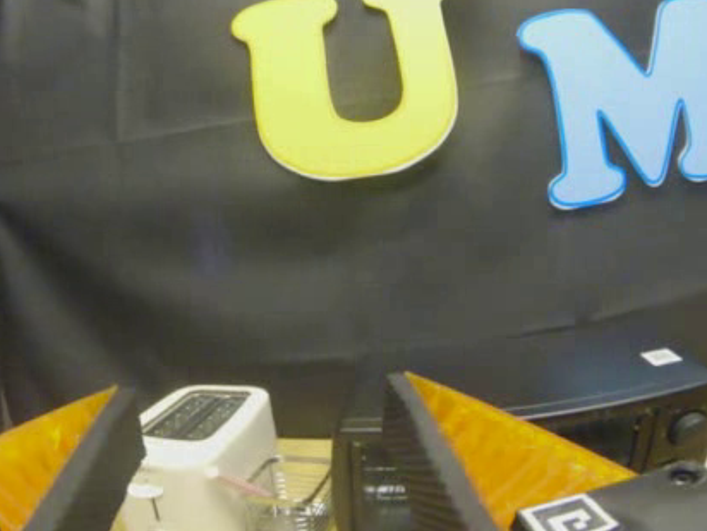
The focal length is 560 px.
How much distance separates the camera from the black electric oven @ (589, 399) (mm)? A rough figure will do. Write "None" for anything that's not in the picture.
Answer:
441 millimetres
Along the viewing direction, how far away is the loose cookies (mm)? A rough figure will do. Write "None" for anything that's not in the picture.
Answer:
None
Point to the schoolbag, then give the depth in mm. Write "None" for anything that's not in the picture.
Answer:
None
The point at (181, 463) nearer to the lens than the point at (50, 239)?
Answer:
yes
Checking: how far is the point at (471, 282) from the point at (350, 272) (mm)? A rough figure will do.
Answer:
170 millimetres
From where this photo was taken, how far away is the white toaster (mm)? A rough figure will do. Write "None" for anything that's not in the picture.
Answer:
479 millimetres
